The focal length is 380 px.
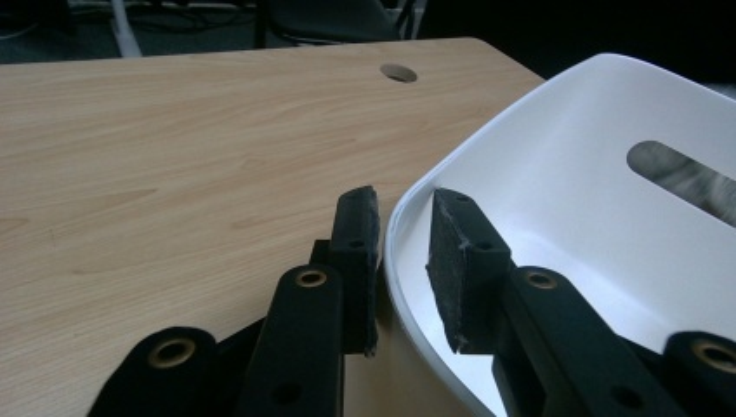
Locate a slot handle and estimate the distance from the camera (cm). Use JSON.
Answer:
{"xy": [686, 174], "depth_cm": 22.8}

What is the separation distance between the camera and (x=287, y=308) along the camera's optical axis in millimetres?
64

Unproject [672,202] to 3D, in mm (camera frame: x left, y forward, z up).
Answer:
(-193, 237, 4)

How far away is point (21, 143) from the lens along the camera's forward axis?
271 mm

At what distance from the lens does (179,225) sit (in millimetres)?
251

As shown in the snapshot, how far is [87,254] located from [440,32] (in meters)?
1.285

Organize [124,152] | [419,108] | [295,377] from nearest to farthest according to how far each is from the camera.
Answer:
1. [295,377]
2. [124,152]
3. [419,108]

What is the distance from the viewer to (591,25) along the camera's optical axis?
36.00 inches

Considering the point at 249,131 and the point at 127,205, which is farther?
the point at 249,131

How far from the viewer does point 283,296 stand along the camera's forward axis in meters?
0.067

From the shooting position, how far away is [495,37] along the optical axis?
44.18 inches

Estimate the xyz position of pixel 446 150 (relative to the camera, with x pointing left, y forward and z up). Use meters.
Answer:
(-0.080, 0.384, 0.060)

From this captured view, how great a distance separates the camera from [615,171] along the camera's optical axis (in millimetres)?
248

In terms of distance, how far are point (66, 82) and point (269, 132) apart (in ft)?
0.597

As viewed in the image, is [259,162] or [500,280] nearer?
[500,280]

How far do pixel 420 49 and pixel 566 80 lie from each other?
38.4 centimetres

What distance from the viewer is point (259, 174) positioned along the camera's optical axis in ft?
0.985

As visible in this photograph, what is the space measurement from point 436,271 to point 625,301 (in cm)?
23.1
